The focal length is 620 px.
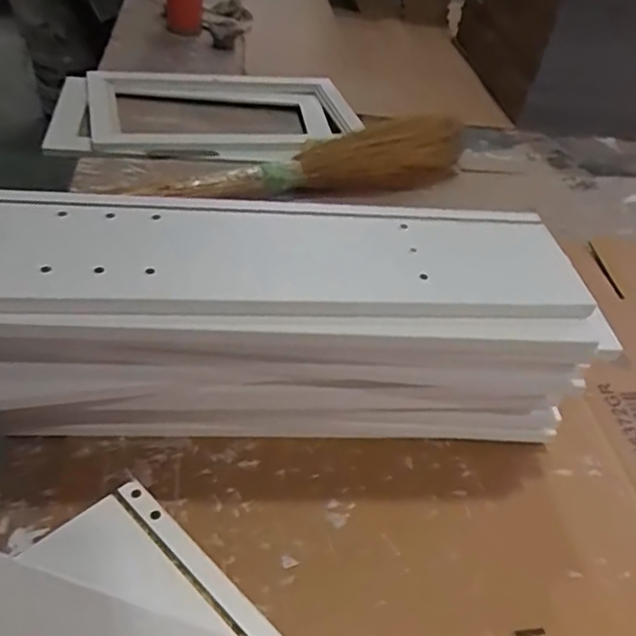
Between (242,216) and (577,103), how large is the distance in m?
0.918

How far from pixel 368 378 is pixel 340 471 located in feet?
0.345

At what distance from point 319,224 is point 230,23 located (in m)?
0.967

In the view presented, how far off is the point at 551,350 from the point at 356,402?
0.158m

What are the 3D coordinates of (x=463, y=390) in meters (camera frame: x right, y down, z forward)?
(0.118, 0.059, 0.500)

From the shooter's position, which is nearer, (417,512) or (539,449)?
(417,512)

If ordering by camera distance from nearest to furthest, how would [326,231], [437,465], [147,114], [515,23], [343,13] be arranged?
[326,231]
[437,465]
[147,114]
[515,23]
[343,13]

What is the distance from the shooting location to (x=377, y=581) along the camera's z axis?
45.9 cm

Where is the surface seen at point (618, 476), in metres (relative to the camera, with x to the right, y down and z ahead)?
(0.275, 0.145, 0.560)

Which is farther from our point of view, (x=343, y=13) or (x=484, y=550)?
(x=343, y=13)

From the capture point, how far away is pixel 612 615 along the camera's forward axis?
1.523 feet

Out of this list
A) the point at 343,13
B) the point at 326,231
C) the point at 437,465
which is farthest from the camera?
the point at 343,13

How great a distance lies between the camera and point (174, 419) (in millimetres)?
527

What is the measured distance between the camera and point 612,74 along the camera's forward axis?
1.117 meters

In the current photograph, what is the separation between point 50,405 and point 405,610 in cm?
29.5

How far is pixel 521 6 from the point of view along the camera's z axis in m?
1.216

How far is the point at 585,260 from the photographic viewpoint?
2.576 feet

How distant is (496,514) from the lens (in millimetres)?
520

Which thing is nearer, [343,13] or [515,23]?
[515,23]

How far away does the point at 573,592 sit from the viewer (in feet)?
1.548

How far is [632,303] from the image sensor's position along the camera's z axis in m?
0.743

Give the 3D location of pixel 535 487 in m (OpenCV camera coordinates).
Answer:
(0.192, 0.150, 0.542)

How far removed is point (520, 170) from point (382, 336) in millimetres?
694
